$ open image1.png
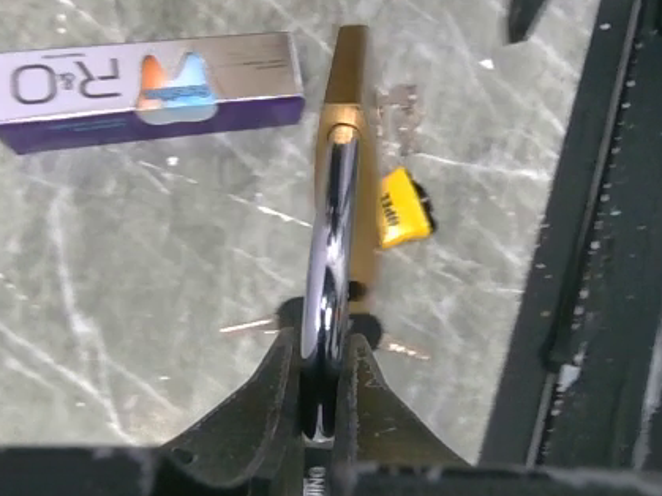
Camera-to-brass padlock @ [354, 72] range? About 15.6 centimetres.
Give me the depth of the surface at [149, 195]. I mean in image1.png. Roughly 40.9 centimetres from the viewpoint.
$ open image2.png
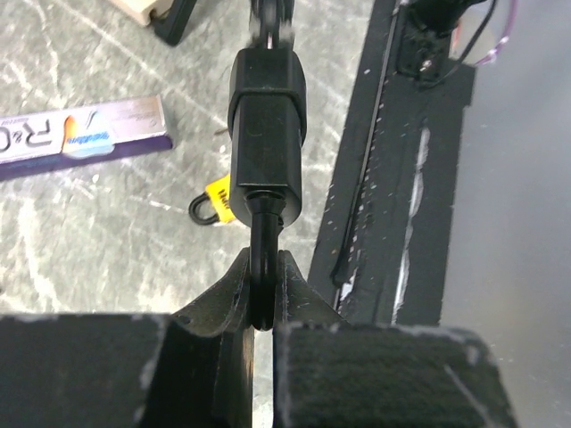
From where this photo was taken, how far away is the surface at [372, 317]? It's about 38.5 centimetres away.
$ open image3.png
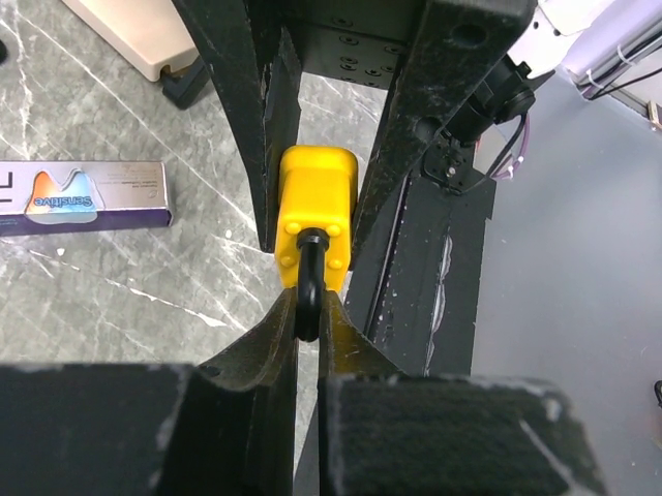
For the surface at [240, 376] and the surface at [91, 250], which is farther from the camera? The surface at [91, 250], I'd say.
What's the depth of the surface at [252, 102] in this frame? The camera is 11.9 centimetres from the surface at [252, 102].
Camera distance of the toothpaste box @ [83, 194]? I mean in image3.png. The depth is 32.7 centimetres.
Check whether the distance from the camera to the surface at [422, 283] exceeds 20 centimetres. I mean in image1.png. yes
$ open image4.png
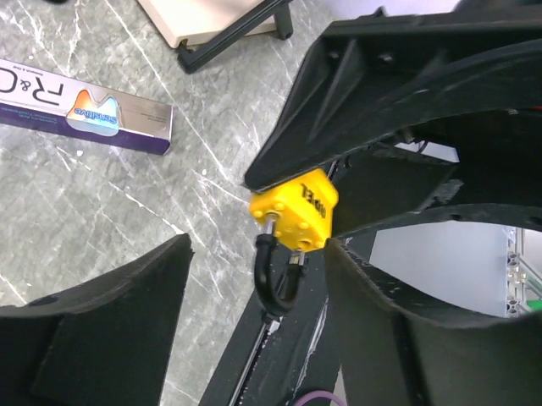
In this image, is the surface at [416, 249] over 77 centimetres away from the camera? no
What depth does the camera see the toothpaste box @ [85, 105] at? The toothpaste box @ [85, 105] sits about 34.1 centimetres away.
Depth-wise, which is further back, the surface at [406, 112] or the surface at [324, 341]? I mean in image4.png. The surface at [324, 341], it's more distant.
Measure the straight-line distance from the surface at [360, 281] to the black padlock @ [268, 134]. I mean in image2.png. The distance is about 31.5 centimetres.
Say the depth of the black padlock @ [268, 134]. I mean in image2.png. About 10.9 centimetres from the camera.
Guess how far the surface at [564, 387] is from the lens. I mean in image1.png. The depth is 40.6 centimetres.
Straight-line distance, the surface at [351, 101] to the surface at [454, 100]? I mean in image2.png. Around 14.2 centimetres.
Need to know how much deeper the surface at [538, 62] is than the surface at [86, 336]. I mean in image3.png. 8.5 centimetres behind.
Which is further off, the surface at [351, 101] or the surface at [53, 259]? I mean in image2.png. I'd go with the surface at [351, 101].
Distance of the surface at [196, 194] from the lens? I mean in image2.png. Depth: 39.3 centimetres.
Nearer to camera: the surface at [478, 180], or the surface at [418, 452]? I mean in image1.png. The nearer one is the surface at [418, 452].
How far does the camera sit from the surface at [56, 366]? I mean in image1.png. 37.3 centimetres or so.
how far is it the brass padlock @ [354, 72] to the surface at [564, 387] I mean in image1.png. They're about 32.3 centimetres apart.
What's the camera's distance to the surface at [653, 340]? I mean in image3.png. The camera is 56.0 centimetres from the surface at [653, 340].
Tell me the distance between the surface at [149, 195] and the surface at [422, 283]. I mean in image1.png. Just about 19.0 centimetres.
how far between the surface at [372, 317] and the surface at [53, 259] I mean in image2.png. Estimated: 34.3 centimetres.
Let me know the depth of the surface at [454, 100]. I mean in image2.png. The depth is 46.5 centimetres.
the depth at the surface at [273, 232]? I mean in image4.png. 14.8 centimetres.
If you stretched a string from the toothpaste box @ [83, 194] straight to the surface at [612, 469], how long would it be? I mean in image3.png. Straight line: 61.6 centimetres.
